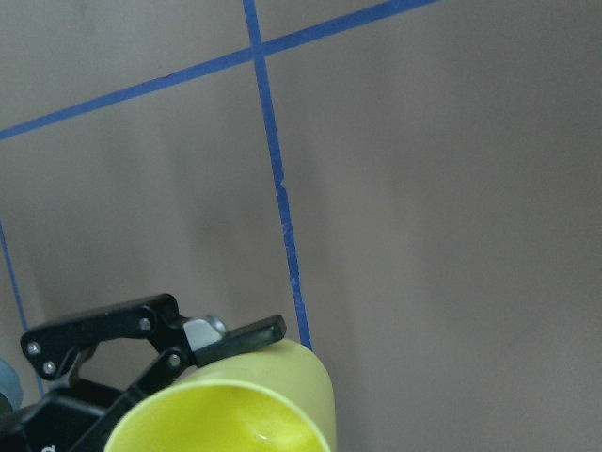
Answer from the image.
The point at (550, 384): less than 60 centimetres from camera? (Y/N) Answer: Y
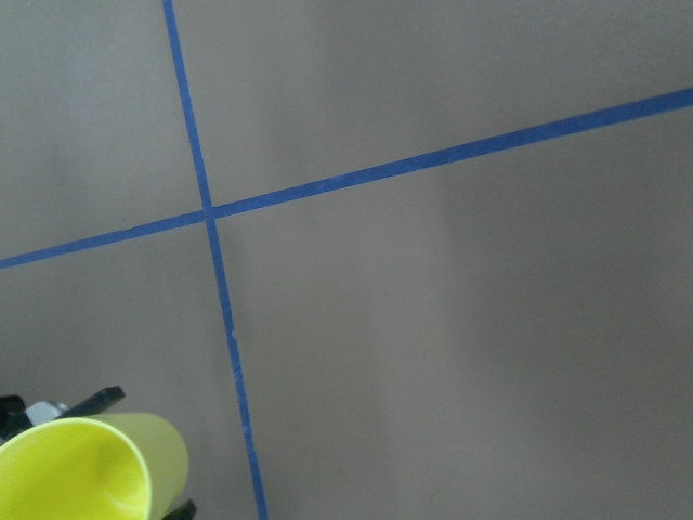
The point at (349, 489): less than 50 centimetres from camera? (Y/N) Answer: Y
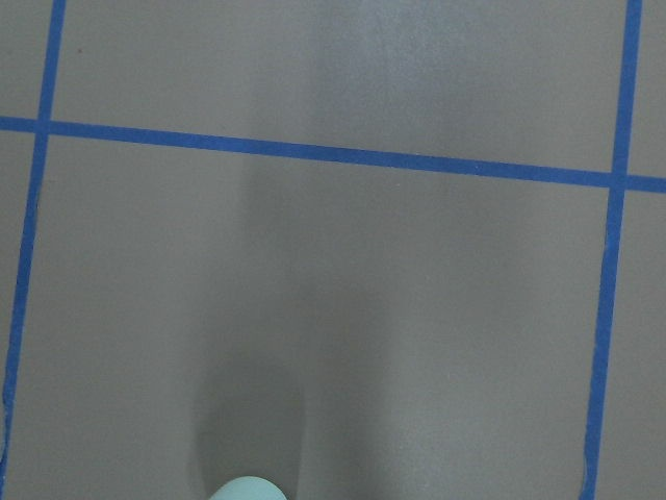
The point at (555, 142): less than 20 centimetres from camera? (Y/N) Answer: N
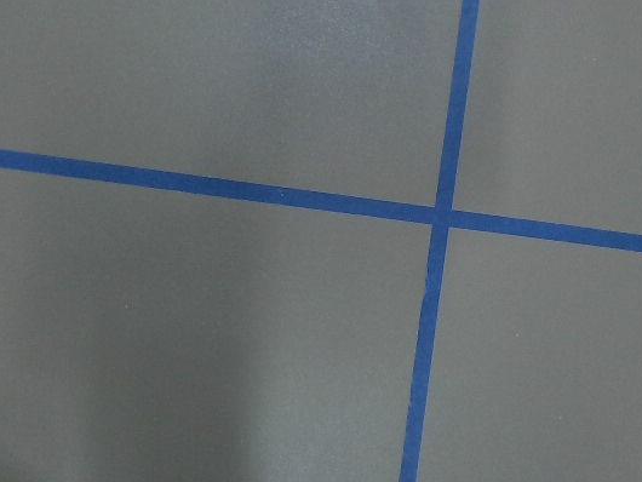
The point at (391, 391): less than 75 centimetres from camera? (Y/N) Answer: Y
